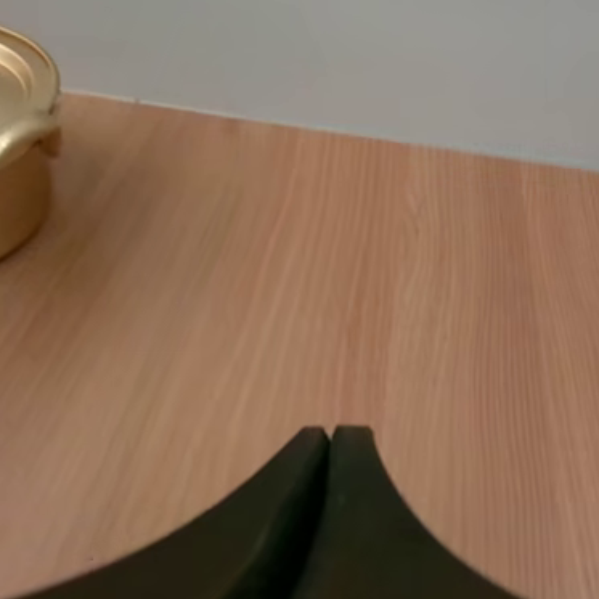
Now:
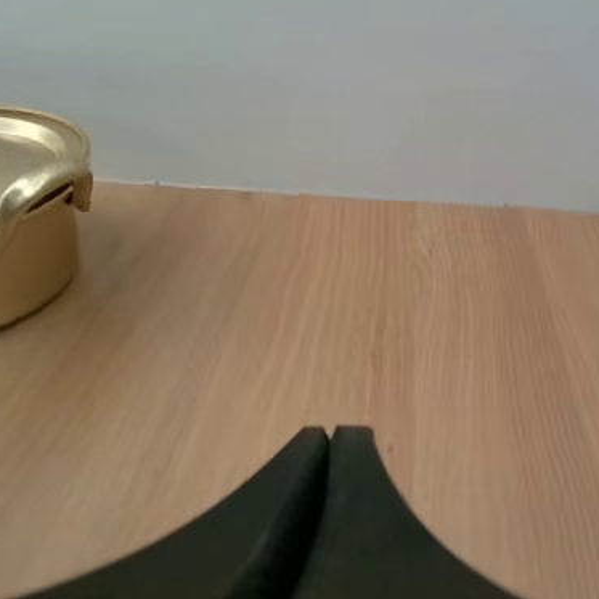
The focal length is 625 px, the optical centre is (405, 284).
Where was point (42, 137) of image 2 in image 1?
[6, 59]
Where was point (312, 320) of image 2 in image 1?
[291, 284]
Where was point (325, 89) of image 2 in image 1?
[321, 17]
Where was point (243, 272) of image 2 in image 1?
[223, 220]
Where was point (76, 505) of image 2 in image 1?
[49, 480]
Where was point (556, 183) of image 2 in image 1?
[558, 138]
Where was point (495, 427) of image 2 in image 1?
[461, 421]
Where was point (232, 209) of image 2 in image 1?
[215, 139]
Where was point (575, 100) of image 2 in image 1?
[591, 54]
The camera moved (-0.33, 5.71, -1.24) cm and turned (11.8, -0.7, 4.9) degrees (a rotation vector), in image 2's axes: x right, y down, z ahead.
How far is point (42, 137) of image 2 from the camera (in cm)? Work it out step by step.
Match in image 1: (6, 59)
Lens distortion: small
With the camera's turn undone = (6, 59) rotated by (-11.8, 0.7, -4.9) degrees = (23, 229)
Disparity in y = 229 − 137 = 92 px
Pixels from centre = 229 − 284 = -55 px
Depth = (focal length × move down − pixels from centre × move ahead) / disparity = (625 × 5.71 − (-55) × (-1.24)) / 92 = (3568.75 − 68.2) / 92 = 3500.55 / 92 = 38.0 cm
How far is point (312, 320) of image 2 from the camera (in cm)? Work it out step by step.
Match in image 1: (291, 284)
Lens distortion: small
With the camera's turn undone = (291, 284) rotated by (-11.8, 0.7, -4.9) degrees = (302, 424)
Disparity in y = 424 − 320 = 104 px
Pixels from centre = 424 − 284 = 140 px
Depth = (focal length × move down − pixels from centre × move ahead) / disparity = (625 × 5.71 − 140 × (-1.24)) / 104 = (3568.75 − (-173.6)) / 104 = 3742.35 / 104 = 36.0 cm
